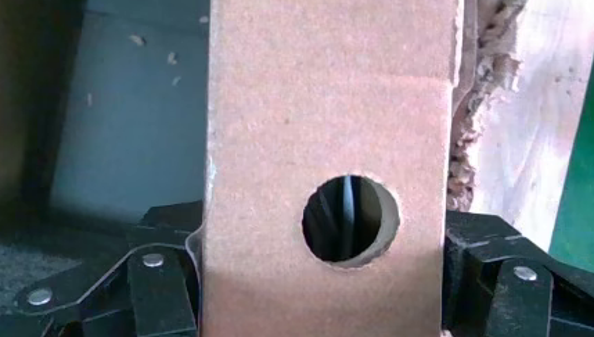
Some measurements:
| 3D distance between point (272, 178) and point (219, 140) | 1.3 centimetres |
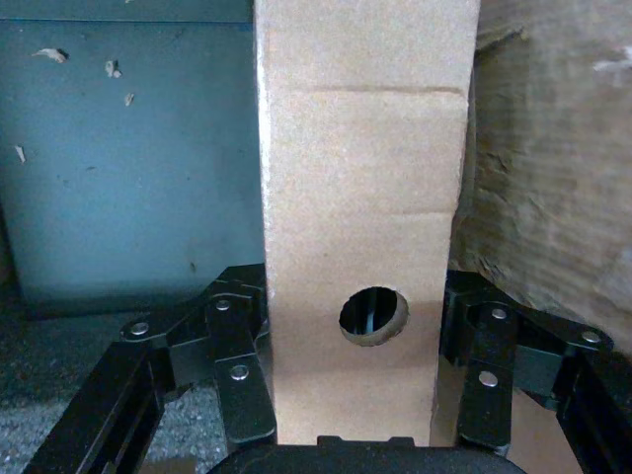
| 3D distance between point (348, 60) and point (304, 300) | 6.4 centimetres |
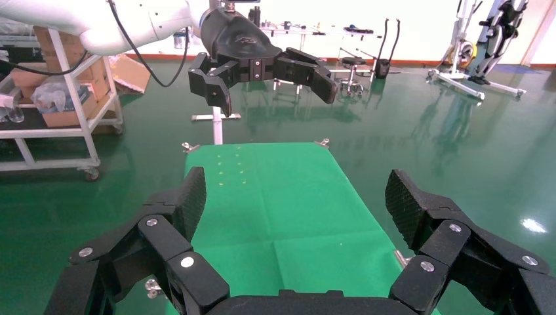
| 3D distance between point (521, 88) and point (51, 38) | 524.6 centimetres |
